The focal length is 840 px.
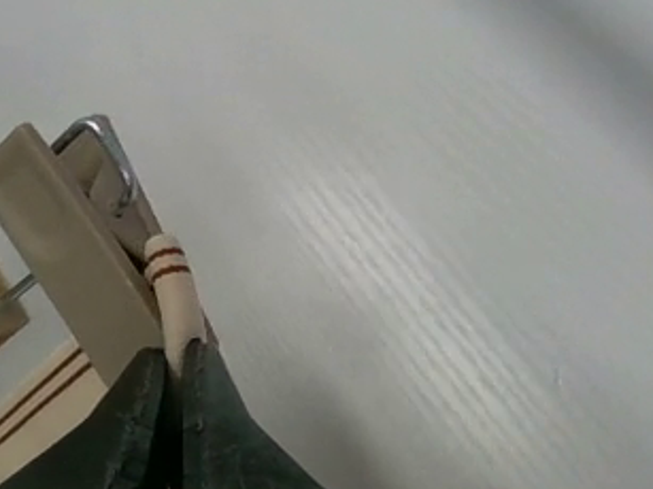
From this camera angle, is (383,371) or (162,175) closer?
(383,371)

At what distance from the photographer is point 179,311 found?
14.9cm

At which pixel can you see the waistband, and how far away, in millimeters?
(177, 275), 155 millimeters

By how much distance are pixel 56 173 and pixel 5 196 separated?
0.043ft

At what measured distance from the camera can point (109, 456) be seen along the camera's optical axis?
0.298ft

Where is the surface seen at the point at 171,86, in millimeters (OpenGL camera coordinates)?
(-66, 67, -350)

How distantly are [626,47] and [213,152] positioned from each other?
154 millimetres

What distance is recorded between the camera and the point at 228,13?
0.35 meters

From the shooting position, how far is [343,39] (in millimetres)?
336

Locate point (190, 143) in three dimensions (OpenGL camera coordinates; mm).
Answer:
(-56, 41, -339)

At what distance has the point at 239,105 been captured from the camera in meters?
0.34

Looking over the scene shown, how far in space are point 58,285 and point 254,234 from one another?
0.17 metres

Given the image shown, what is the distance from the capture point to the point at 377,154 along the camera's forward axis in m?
0.32

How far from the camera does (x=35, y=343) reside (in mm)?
330

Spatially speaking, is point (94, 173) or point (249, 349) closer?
point (94, 173)

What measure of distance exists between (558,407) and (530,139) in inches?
3.65

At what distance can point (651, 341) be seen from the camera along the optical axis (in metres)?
0.28

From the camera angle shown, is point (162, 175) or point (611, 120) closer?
point (611, 120)
